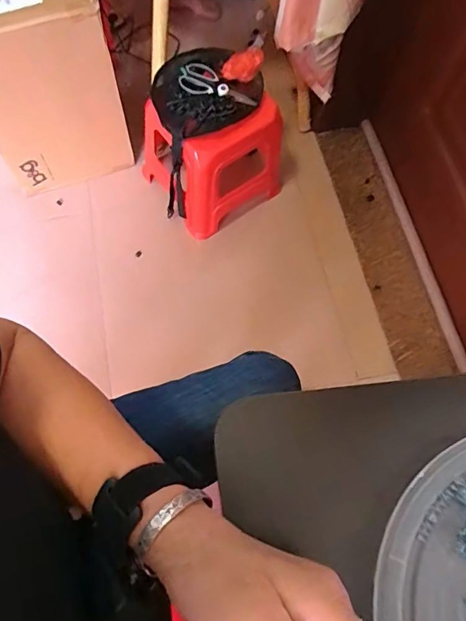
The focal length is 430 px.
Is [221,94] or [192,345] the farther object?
[192,345]

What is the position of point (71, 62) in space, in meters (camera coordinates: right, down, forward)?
(-0.384, -0.572, 0.991)

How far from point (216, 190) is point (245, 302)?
311 mm

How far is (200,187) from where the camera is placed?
1.107 meters

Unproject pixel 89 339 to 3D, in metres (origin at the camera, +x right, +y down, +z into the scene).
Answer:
(-0.410, 0.082, 1.160)

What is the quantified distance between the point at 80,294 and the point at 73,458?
99.5 centimetres

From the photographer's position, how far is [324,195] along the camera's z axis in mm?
1232

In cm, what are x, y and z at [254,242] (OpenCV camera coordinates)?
(4.6, -18.9, 124.0)

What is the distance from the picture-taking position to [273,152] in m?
1.154

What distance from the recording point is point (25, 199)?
125.6 cm

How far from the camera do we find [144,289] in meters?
1.209

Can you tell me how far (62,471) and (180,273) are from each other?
987 mm

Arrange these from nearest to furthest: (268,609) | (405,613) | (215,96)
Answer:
1. (268,609)
2. (405,613)
3. (215,96)

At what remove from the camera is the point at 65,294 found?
46.79 inches

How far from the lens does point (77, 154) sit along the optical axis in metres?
1.246

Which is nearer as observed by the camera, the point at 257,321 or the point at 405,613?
the point at 405,613

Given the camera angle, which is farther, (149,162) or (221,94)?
(149,162)

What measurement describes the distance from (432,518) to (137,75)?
167.7 cm

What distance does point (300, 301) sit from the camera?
1193 millimetres

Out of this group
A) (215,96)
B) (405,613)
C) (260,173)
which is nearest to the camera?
(405,613)

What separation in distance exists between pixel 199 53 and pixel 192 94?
13.2 centimetres

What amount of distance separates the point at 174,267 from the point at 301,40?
0.638 m

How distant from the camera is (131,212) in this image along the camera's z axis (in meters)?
1.251
